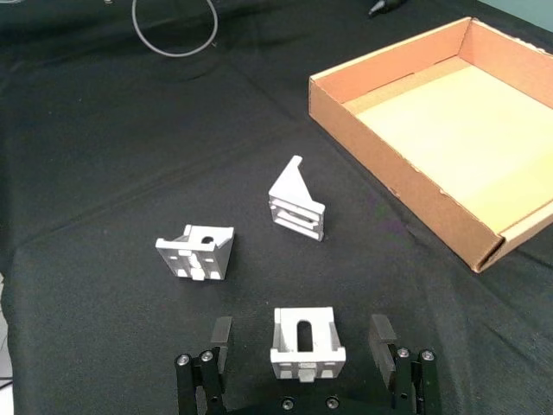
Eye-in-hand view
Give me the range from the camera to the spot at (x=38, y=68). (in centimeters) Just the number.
39.6
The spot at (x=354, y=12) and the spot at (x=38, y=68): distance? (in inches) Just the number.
15.8
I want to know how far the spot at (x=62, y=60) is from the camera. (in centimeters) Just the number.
40.6
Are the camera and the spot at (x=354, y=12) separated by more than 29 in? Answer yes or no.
No
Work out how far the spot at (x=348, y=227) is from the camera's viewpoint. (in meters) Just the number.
0.250
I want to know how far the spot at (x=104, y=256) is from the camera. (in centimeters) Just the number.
24.4
